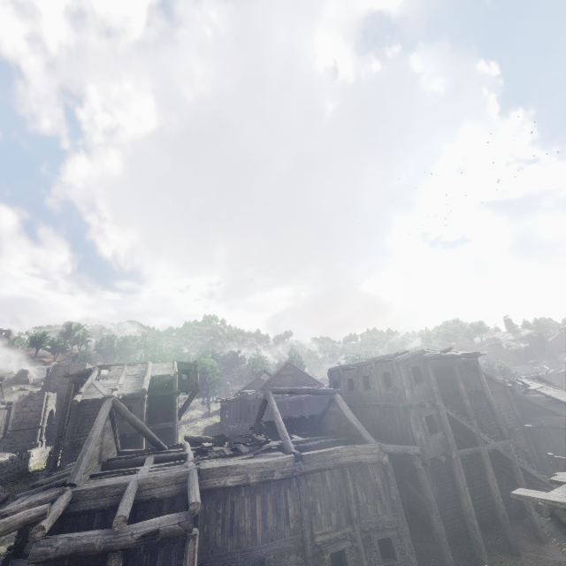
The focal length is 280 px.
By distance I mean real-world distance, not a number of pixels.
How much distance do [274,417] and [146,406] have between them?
14.3 m

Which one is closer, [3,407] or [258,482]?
[258,482]

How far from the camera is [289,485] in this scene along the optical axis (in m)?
12.8

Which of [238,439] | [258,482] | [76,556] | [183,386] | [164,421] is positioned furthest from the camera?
[183,386]

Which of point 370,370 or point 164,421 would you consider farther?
point 164,421

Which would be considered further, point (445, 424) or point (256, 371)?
point (256, 371)

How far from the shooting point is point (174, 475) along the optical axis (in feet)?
38.4

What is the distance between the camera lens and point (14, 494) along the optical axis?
21312mm

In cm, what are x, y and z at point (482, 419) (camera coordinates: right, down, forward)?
(1458, 999, 2069)

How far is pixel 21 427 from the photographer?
32.1 meters

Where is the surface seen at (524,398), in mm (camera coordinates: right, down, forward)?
(20673, 9864, 24188)

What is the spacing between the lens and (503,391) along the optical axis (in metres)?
22.5

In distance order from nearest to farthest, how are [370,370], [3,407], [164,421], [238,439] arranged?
[238,439], [370,370], [164,421], [3,407]

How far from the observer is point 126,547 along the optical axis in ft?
28.9

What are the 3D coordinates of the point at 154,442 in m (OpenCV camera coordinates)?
(-7.74, 9.60, 17.02)

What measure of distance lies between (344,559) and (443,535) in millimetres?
5318

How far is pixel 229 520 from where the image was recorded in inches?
459

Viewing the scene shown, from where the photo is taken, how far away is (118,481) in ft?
37.0

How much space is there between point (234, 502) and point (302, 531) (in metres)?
3.23

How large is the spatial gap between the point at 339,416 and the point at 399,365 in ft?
17.2

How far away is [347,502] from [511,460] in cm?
1192

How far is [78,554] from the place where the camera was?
8453 mm

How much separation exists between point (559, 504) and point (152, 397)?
97.5 ft
